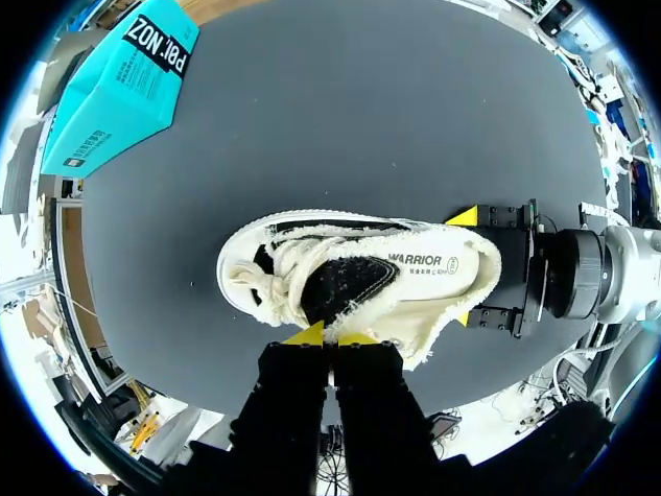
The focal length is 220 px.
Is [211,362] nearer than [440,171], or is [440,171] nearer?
[440,171]

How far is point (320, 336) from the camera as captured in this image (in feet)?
0.32

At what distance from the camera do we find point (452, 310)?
0.16 m

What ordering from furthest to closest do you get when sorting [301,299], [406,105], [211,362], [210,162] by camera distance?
1. [211,362]
2. [210,162]
3. [406,105]
4. [301,299]

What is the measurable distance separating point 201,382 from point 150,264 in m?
0.19

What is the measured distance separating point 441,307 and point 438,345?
91 millimetres

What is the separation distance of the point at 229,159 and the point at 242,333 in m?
0.20

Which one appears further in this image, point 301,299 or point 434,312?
point 434,312

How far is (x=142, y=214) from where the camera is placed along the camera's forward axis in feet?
0.76

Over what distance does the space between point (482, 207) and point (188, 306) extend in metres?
0.36

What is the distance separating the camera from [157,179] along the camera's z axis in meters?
0.22

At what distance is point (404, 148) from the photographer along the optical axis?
7.87 inches

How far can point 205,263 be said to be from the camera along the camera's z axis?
0.23m

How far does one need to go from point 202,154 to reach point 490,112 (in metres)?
0.36

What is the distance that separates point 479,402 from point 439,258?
0.28 meters

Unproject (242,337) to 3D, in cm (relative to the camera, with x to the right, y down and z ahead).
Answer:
(-10.5, 10.8, 23.4)

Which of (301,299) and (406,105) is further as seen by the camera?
(406,105)

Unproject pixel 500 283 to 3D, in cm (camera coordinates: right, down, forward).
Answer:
(20.5, 4.4, 20.6)

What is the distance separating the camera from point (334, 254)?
123 millimetres

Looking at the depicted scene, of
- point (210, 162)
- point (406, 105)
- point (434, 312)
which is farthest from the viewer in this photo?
point (210, 162)

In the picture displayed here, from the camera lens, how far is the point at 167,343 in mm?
248

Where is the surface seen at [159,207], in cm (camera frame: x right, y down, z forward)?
(-23.0, -5.3, 22.7)

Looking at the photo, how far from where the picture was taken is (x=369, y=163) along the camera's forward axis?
0.671ft
